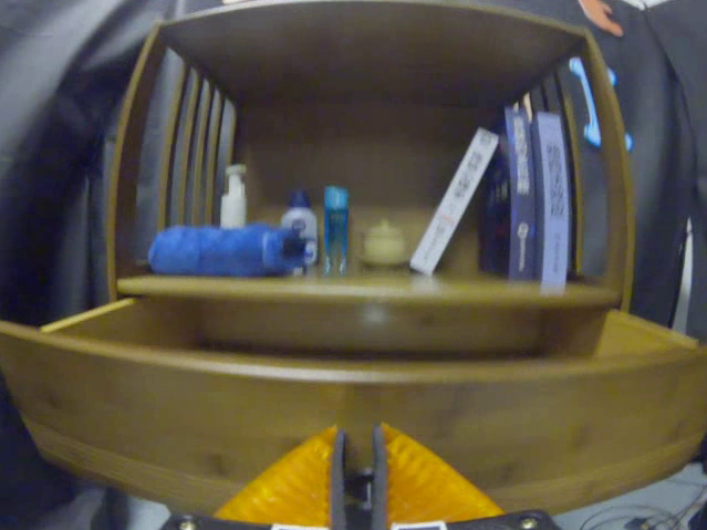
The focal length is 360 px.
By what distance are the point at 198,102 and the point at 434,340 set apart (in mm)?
556

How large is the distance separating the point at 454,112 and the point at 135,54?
2.629 feet

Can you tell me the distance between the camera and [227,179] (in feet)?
1.96

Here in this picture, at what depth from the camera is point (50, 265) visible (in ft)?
1.86

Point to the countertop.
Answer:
(365, 290)

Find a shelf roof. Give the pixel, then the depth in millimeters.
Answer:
[371,44], 421 millimeters

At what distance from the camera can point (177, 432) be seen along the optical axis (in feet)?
0.51

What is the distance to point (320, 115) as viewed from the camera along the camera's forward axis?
66.5cm

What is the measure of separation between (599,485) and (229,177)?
665 millimetres

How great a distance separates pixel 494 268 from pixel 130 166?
0.51 m

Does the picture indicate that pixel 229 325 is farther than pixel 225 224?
No

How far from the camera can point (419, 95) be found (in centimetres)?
60.2

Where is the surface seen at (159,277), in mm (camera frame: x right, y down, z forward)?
(-223, 12, 376)

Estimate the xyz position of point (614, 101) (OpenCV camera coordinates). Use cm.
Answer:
(28.4, -21.6, 28.1)

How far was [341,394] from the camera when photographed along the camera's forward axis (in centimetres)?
14.6

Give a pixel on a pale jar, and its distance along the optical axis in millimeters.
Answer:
[384, 243], 582 millimeters

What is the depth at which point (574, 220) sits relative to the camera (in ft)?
1.33

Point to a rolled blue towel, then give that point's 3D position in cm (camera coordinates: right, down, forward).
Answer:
(221, 250), at (-14.6, -2.0, 38.5)

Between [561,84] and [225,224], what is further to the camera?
[225,224]

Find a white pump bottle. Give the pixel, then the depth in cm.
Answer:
(234, 197), 59.3 cm

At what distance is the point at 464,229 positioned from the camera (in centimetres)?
62.6

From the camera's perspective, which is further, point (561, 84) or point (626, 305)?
point (561, 84)
